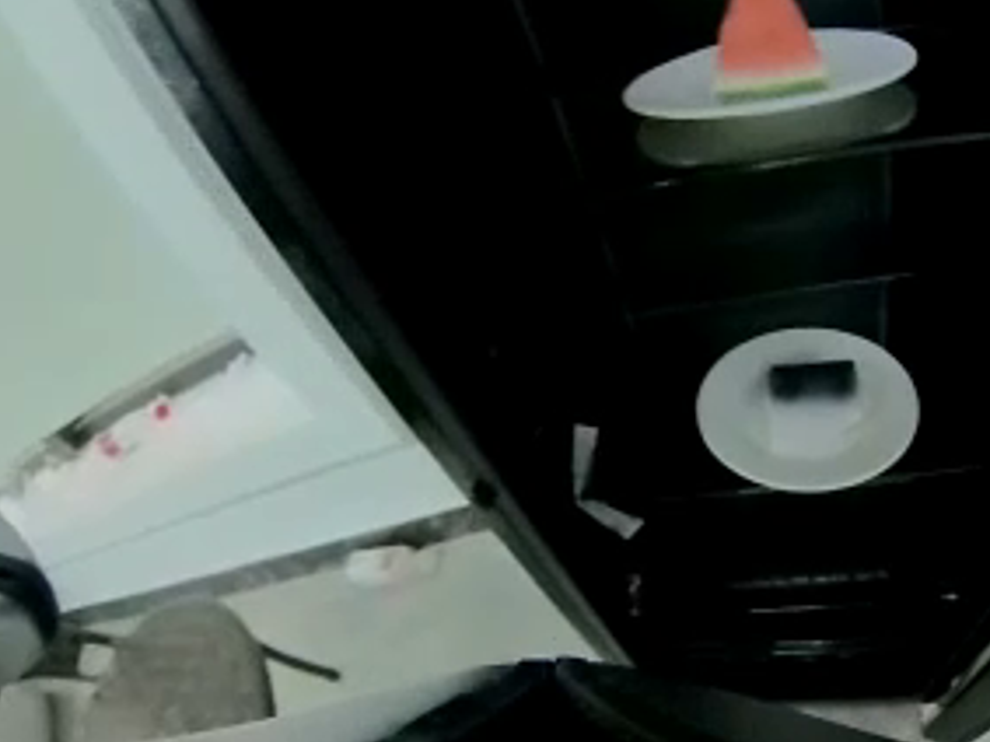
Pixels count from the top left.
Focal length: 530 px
[INFO] the red watermelon wedge distance to camera: 20 cm.
[INFO] the white plate at (732, 397) breadth: 15 cm.
[INFO] the white plate at (732, 397) z distance from camera: 37 cm.
[INFO] the red watermelon wedge at (764, 54)–the white plate at (732, 397) distance: 23 cm.
